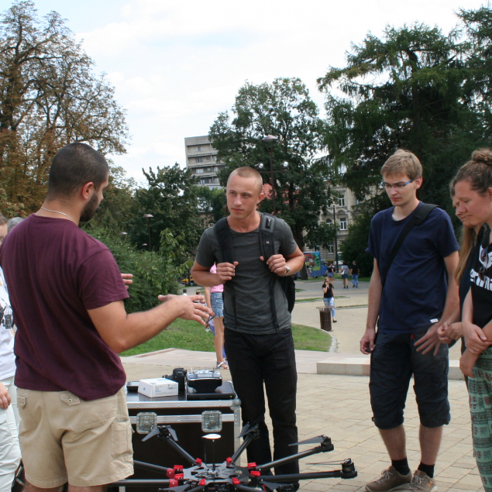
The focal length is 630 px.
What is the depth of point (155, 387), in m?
4.23
